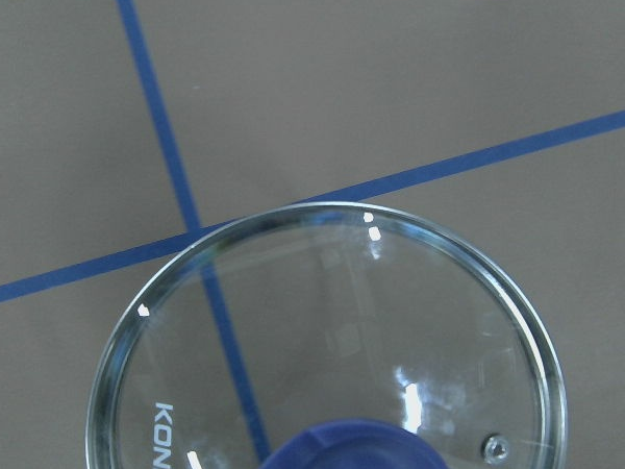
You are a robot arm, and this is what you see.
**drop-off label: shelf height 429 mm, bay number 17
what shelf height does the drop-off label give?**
the label gives a shelf height of 429 mm.

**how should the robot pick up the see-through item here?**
grip it gently by the knob and lift it straight up, since it looks like glass and could break if dropped.

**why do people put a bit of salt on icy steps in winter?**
salt lowers the freezing point of water, so the ice melts and the steps get less slippery.

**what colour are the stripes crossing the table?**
the stripes are blue.

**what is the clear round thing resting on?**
a grey surface with crossing lines

**Quick one: depth of the lid at 329,323?**
Seen from the camera, the lid at 329,323 lies at a depth of 272 millimeters.

